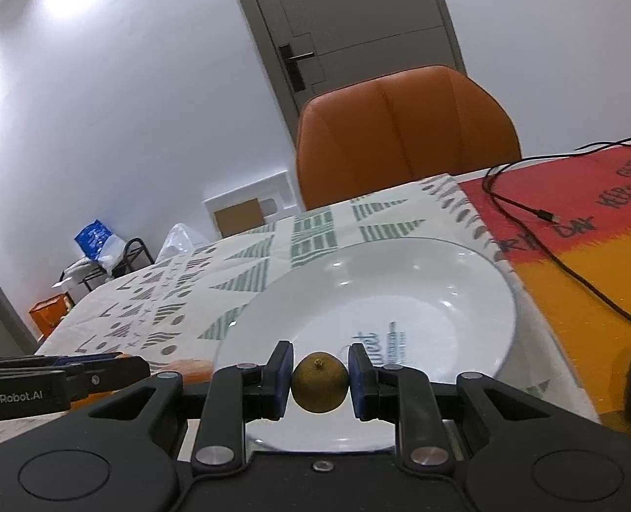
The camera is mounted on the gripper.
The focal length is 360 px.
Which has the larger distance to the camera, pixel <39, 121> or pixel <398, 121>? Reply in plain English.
When pixel <39, 121> and pixel <398, 121> are compared by camera distance, the farther is pixel <39, 121>.

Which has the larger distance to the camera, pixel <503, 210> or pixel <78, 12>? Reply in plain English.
When pixel <503, 210> and pixel <78, 12> are compared by camera distance, the farther is pixel <78, 12>.

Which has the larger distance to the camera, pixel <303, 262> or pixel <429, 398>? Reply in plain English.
When pixel <303, 262> and pixel <429, 398> are compared by camera distance, the farther is pixel <303, 262>.

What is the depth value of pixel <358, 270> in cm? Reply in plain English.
From where the picture was taken, pixel <358, 270> is about 31.1 cm away.

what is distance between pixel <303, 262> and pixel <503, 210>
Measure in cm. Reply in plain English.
The 3D distance between pixel <303, 262> and pixel <503, 210> comes to 23.4 cm.

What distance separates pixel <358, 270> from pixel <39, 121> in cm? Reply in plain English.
The vector from pixel <358, 270> to pixel <39, 121> has a length of 226.0 cm.

